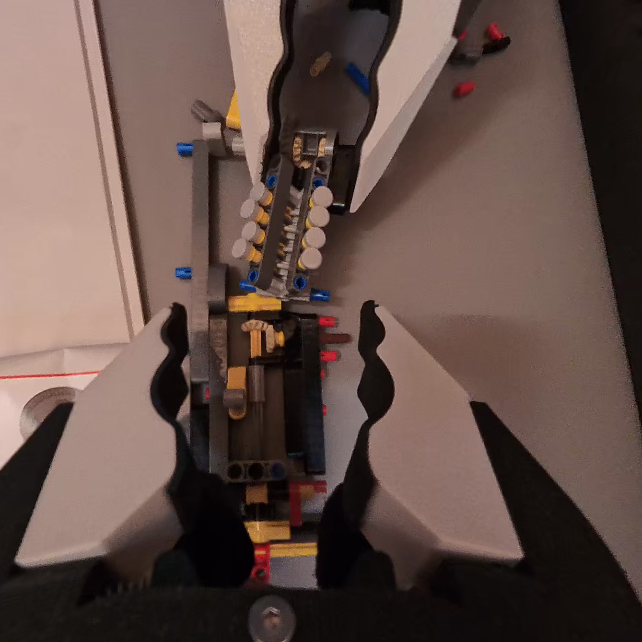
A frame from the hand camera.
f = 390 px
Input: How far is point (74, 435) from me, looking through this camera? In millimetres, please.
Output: 75
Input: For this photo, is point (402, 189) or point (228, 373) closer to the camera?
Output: point (228, 373)
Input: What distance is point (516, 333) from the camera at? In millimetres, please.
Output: 203
